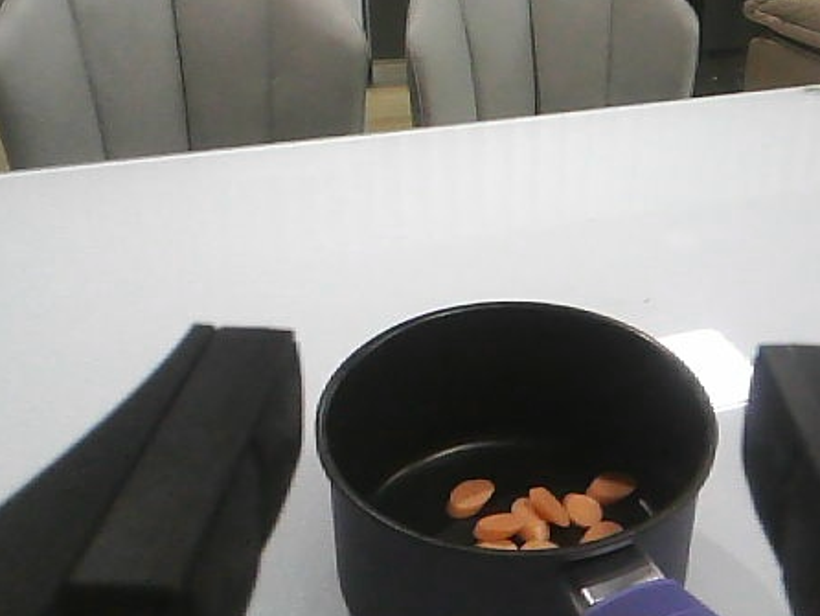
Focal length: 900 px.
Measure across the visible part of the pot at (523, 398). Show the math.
Real size ~ 14.0 cm
Opposite edges: (331, 483), (703, 483)
Apparent size = 703 - 331 = 372 px
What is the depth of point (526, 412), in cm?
47.5
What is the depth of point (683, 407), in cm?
40.4
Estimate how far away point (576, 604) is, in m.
0.309
